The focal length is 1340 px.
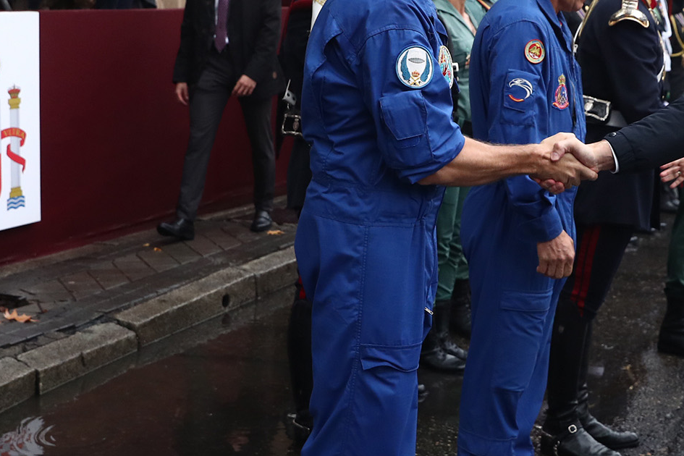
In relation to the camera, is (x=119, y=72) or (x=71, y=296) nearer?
(x=71, y=296)

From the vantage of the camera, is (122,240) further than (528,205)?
Yes

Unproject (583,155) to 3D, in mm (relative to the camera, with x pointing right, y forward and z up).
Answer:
(671, 3711, 203)

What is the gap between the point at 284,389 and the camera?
20.1 ft

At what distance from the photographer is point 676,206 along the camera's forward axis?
35.1 feet

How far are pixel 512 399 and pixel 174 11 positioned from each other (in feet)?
19.3

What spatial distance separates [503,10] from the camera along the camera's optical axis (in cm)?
412

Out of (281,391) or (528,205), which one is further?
(281,391)

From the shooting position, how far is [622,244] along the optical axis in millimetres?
5365

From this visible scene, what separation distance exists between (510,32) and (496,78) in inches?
5.8

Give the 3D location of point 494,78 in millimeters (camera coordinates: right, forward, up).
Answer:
(462, 4063, 454)

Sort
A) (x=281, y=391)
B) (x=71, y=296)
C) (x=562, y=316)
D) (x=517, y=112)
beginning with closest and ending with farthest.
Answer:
(x=517, y=112) → (x=562, y=316) → (x=281, y=391) → (x=71, y=296)

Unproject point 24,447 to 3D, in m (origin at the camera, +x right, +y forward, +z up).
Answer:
(-1.23, 5.32, -0.86)

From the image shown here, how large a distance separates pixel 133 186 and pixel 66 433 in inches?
147

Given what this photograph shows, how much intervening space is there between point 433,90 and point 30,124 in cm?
521

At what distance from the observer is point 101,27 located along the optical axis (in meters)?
8.67

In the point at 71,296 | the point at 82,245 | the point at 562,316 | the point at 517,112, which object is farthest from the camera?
the point at 82,245

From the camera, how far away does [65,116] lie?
8.36 m

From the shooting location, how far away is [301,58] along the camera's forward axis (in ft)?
19.0

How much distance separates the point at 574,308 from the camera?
5.17 metres

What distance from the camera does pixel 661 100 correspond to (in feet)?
18.2

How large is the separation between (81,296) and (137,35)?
2.44 meters

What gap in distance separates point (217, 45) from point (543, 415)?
3.94 m
